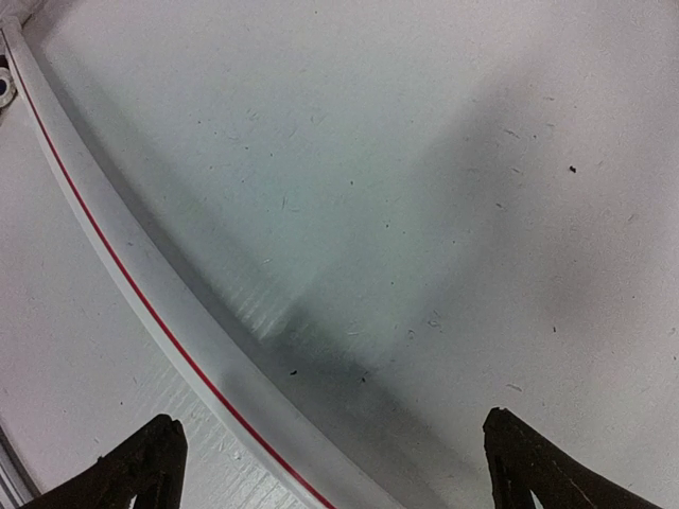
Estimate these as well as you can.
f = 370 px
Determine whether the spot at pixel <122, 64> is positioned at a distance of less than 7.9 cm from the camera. Nope.
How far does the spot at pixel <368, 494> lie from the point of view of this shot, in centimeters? 12.3 cm.
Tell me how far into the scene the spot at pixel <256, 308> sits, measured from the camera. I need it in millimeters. 149 mm.
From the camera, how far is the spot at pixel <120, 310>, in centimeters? 16.3 cm.
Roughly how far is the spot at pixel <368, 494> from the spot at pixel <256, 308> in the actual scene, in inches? 3.5 in.
